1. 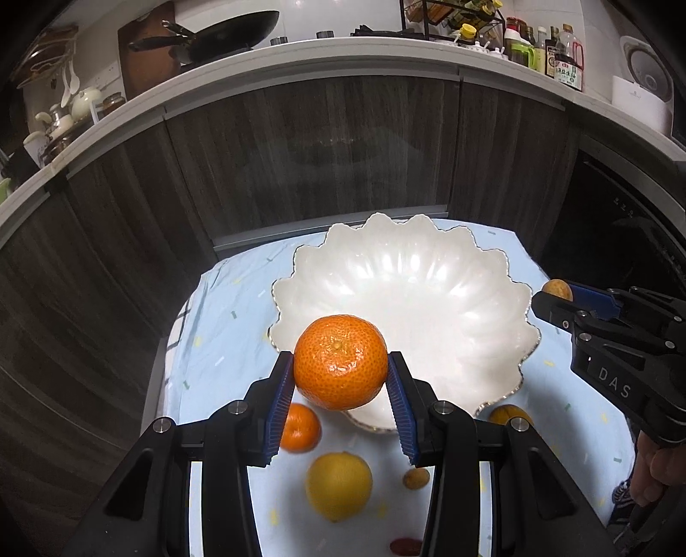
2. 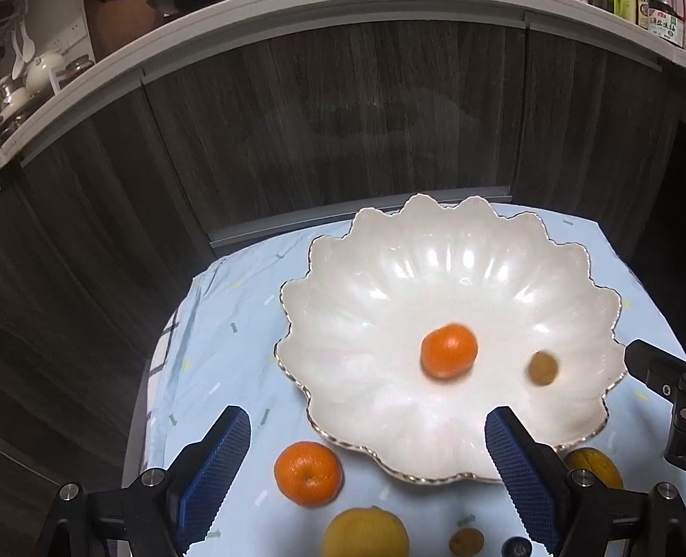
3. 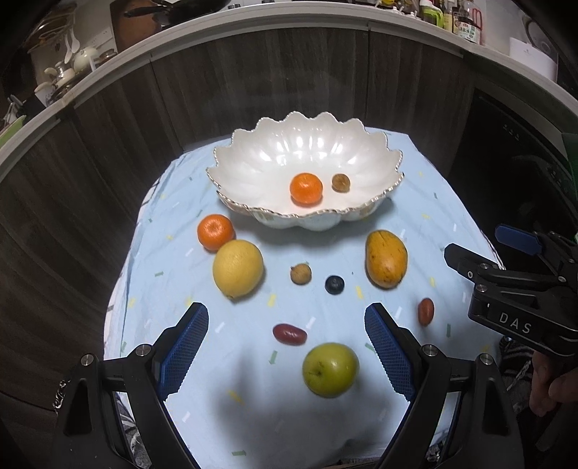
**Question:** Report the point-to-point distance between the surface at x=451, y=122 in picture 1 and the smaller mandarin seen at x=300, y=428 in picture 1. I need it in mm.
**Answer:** 593 millimeters

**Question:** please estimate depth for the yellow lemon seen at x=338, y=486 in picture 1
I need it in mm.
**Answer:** 156 millimeters

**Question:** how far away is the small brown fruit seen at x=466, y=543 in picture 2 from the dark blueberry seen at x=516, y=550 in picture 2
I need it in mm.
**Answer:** 39 millimeters

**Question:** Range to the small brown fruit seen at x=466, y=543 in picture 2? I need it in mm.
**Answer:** 152 millimeters

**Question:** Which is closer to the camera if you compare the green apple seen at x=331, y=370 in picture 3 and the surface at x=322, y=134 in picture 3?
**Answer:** The green apple seen at x=331, y=370 in picture 3

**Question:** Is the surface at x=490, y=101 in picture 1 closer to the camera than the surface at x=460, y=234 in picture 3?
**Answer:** No

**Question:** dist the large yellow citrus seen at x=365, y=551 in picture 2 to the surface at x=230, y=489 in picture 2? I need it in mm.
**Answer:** 128 millimeters

